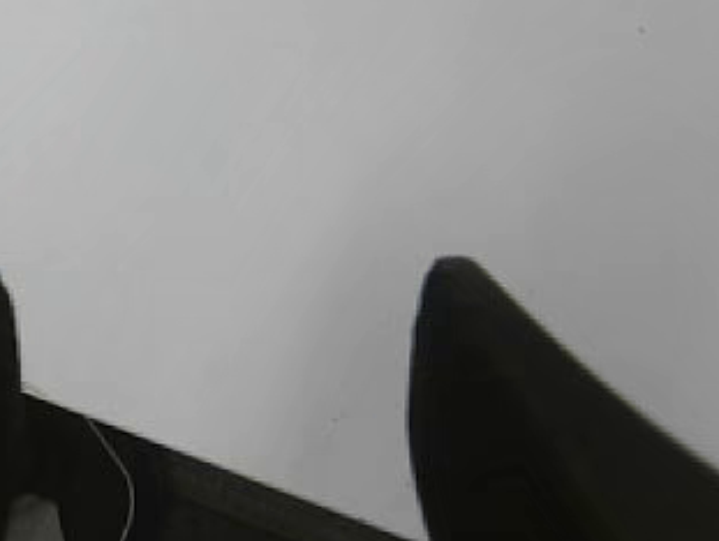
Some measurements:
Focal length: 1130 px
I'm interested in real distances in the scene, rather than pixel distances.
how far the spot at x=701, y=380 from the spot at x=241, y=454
117 millimeters

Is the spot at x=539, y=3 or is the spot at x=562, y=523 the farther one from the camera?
the spot at x=539, y=3

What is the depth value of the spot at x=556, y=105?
295 millimeters

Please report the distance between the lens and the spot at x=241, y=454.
290 millimeters

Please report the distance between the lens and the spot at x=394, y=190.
291 millimeters

